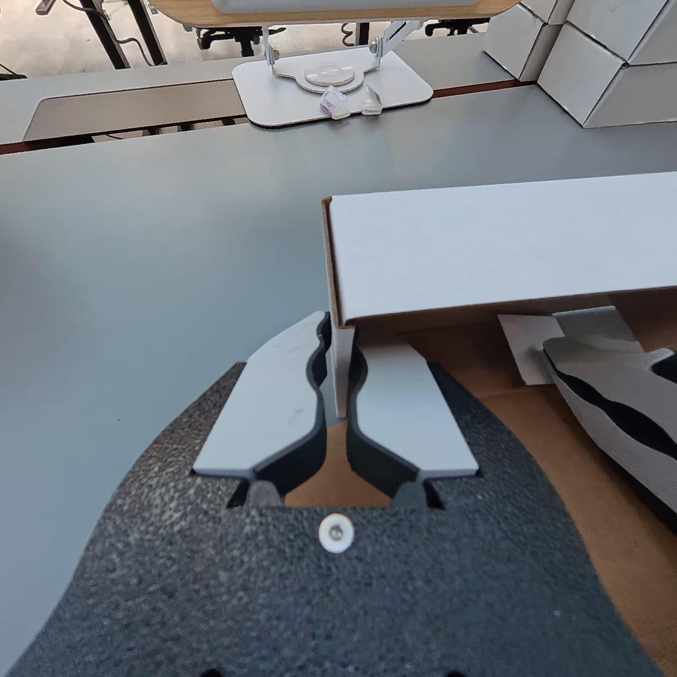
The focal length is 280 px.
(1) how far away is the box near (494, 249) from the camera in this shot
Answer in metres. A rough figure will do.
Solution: 0.08m
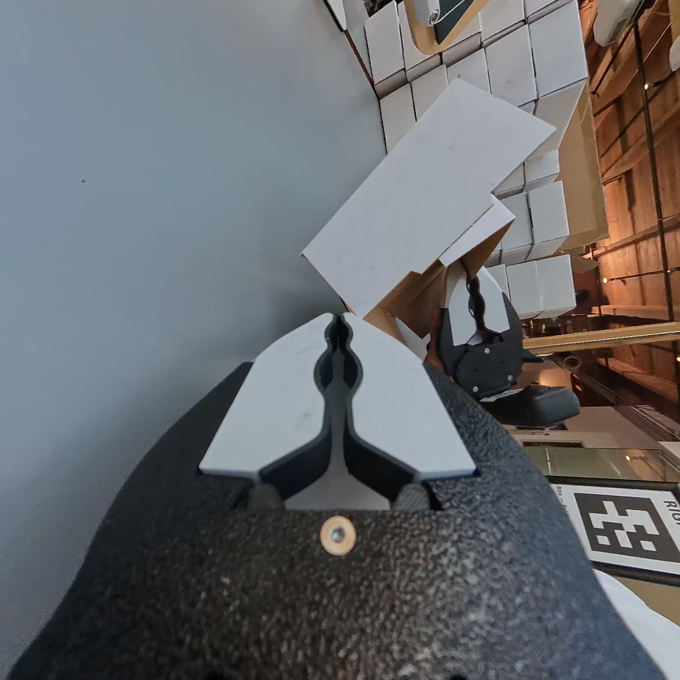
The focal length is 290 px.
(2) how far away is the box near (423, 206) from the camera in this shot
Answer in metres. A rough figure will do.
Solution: 0.13m
